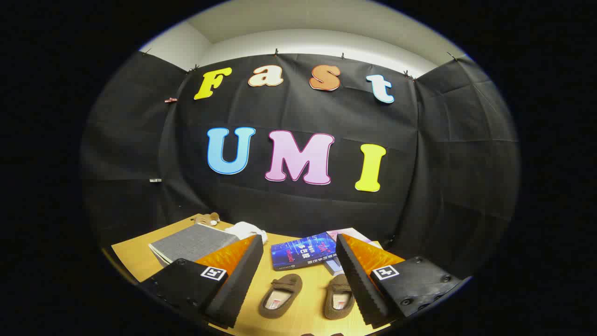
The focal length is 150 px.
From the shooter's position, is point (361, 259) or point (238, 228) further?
point (238, 228)

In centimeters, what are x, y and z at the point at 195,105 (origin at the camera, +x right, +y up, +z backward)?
(-81.7, 60.0, -84.3)

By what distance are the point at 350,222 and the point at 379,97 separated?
0.962 meters

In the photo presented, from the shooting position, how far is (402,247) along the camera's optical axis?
2.494ft

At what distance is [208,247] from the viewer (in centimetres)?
34.1

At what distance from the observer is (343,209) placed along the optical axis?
853 millimetres

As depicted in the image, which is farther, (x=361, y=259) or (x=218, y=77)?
(x=218, y=77)

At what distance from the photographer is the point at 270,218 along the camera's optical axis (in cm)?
87.0

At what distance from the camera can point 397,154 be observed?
82.9 centimetres

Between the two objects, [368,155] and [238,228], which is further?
[368,155]

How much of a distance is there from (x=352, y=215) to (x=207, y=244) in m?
0.776

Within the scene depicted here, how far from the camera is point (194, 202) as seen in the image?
911mm

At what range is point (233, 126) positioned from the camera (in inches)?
33.16

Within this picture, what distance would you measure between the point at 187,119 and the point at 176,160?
37.1 cm

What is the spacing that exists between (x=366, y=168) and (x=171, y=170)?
1.388 meters

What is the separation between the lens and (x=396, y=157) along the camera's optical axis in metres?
0.830

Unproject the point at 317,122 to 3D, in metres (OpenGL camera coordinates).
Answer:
(0.086, 0.338, -0.826)
